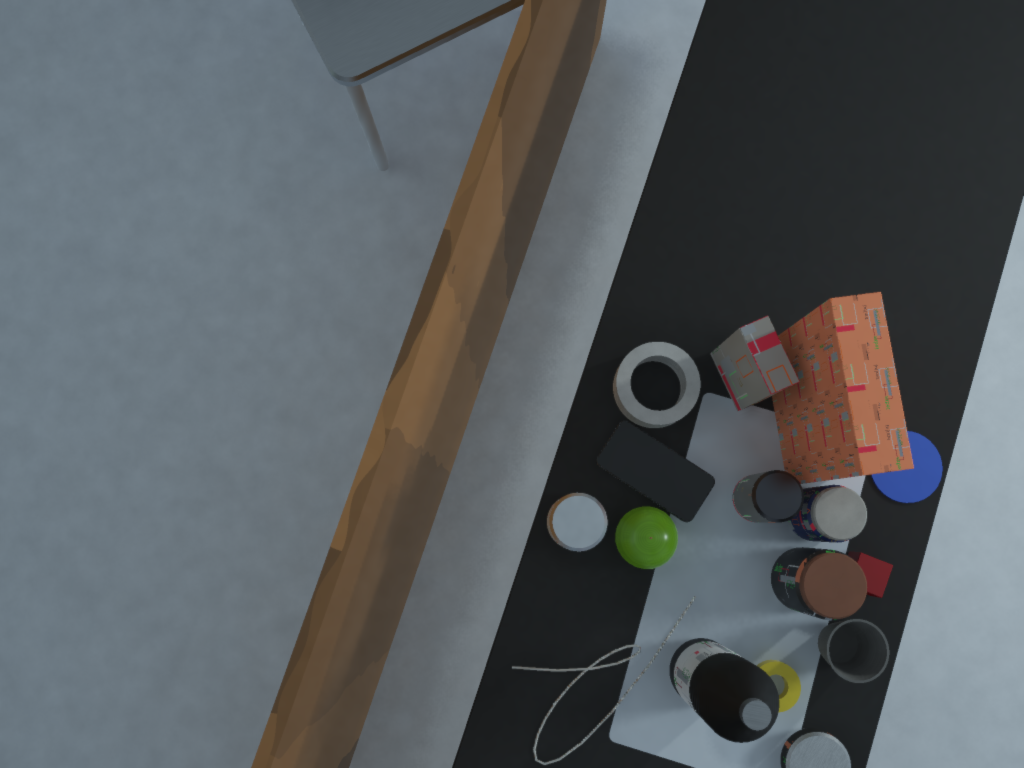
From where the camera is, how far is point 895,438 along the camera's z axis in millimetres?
1083

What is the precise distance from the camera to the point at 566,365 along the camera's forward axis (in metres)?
2.138

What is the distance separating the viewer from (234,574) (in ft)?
6.824

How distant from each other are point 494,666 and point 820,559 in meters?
0.453

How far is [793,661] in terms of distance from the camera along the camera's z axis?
1.344 metres

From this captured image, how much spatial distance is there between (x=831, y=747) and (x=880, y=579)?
22.7cm

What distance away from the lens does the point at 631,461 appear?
1.374 m

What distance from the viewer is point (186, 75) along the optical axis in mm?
2234

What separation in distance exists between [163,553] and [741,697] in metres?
1.415

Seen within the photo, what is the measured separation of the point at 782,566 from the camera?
1.311 metres

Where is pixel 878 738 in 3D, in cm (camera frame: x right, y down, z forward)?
(74.8, 72.3, 202.8)

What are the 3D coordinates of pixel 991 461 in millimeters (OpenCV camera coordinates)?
(1016, 164, 2105)

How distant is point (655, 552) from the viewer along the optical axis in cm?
129.3

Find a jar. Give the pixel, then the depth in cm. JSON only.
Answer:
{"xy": [819, 582], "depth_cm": 121.6}

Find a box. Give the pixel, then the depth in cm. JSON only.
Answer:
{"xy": [754, 364], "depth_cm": 122.1}

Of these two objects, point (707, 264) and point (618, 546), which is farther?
point (707, 264)

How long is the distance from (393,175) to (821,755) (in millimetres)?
1468

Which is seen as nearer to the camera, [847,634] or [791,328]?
[791,328]

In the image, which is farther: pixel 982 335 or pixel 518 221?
pixel 518 221
